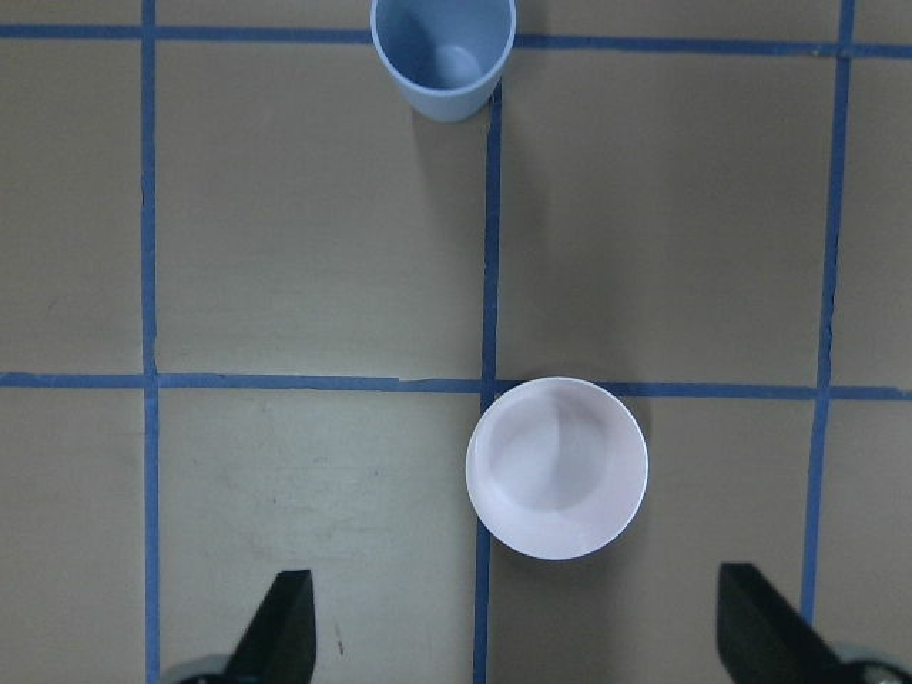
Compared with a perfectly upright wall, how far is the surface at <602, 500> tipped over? 22°
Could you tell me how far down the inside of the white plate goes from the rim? 4 cm
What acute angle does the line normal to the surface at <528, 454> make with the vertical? 1°
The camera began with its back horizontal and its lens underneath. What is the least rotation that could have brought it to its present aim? 4°
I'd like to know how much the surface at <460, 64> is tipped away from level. 3°
